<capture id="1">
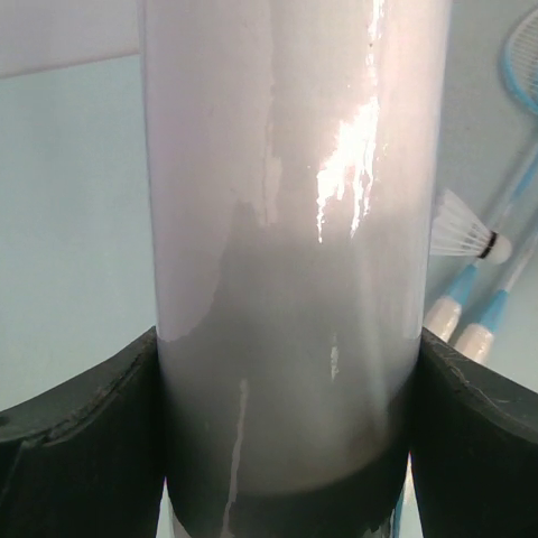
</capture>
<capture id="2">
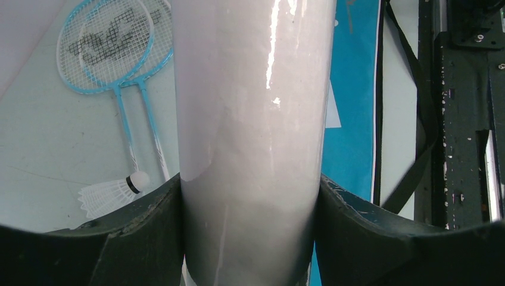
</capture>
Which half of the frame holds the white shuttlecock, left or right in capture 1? right
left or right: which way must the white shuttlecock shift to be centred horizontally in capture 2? right
